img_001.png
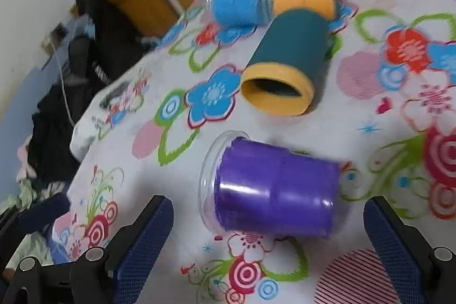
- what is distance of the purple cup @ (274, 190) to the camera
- 15.5 centimetres
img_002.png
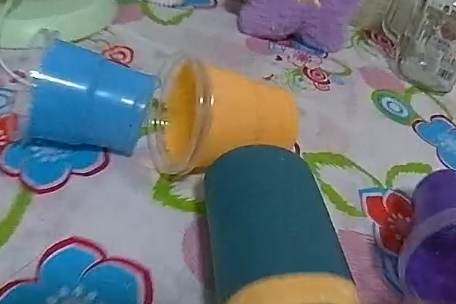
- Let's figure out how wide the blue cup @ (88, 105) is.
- 7.3 centimetres
